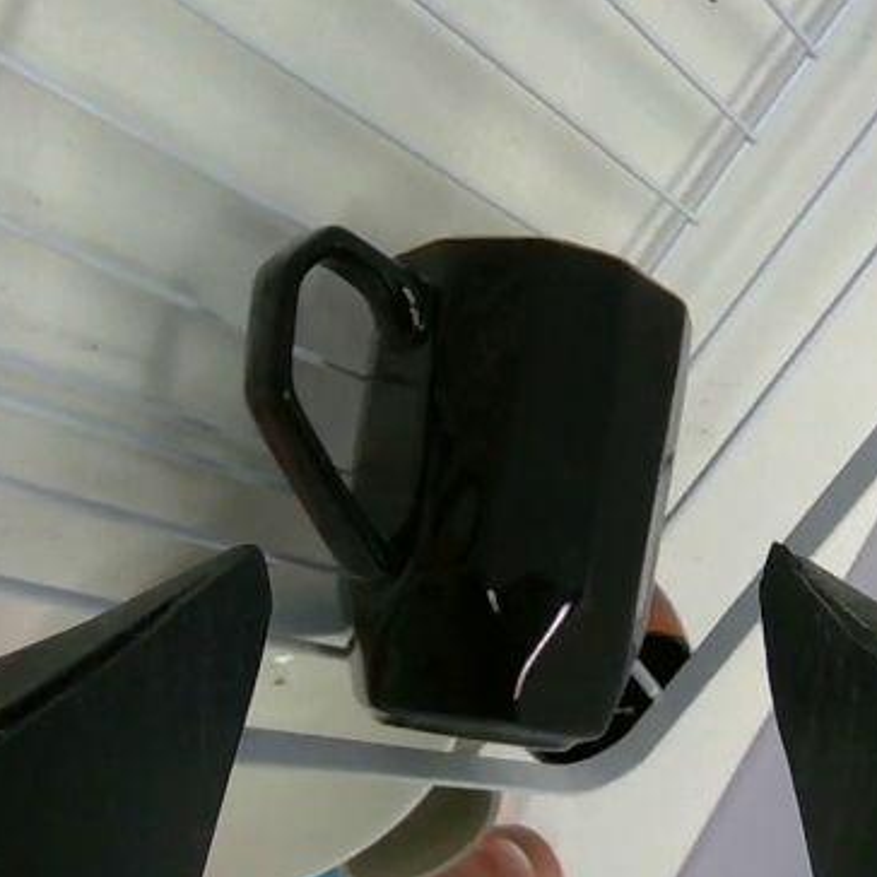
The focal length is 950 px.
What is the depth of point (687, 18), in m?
0.279
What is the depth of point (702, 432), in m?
0.385
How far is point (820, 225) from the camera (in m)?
0.352
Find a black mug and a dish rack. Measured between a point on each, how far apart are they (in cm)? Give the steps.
Black mug: at (521, 405), depth ≈ 21.3 cm
Dish rack: at (56, 109), depth ≈ 21.7 cm
Gap in the image plane ≈ 12.8 cm
Depth gap = 21.7 - 21.3 = 0.4 cm
Straight-line distance = √(gap in the image plane² + depth gap²) = √(12.8² + 0.4²) = 12.8 cm
